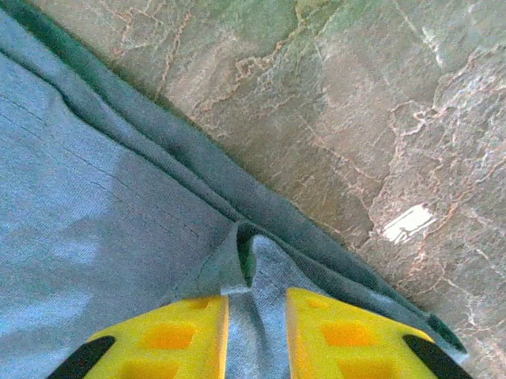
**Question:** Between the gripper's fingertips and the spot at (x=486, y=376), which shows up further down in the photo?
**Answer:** the spot at (x=486, y=376)

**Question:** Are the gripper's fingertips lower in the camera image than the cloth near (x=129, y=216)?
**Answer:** yes

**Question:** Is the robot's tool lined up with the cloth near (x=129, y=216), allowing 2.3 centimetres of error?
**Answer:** no

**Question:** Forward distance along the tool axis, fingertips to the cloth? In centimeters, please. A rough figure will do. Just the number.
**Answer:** 2

